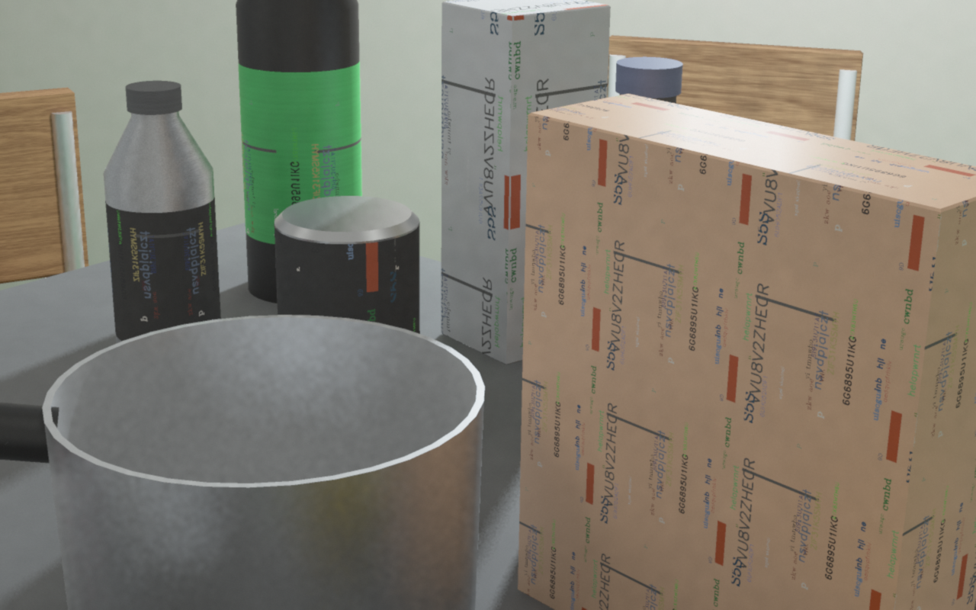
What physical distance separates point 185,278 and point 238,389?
0.602ft

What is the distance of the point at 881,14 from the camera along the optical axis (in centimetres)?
287.4

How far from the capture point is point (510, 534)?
67.4 cm

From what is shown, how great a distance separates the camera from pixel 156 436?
0.654 m

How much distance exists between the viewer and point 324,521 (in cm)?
51.7

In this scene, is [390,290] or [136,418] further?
[390,290]

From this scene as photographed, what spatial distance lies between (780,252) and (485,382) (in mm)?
372

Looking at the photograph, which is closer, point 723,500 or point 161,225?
point 723,500

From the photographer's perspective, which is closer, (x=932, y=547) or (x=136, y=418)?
(x=932, y=547)

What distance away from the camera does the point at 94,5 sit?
336.2 cm

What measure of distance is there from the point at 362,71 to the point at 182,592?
277.1 cm

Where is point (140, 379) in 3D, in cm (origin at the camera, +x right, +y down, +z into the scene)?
(-14.9, 3.2, 64.1)

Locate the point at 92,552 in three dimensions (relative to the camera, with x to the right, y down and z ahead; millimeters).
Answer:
(-143, 89, 540)

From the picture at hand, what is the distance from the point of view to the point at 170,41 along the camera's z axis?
3336 mm

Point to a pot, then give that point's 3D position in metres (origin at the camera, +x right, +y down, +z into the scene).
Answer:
(256, 432), at (-0.105, 0.058, 0.678)

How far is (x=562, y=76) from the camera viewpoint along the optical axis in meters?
0.832

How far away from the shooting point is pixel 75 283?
994 millimetres

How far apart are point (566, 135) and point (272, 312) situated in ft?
1.431
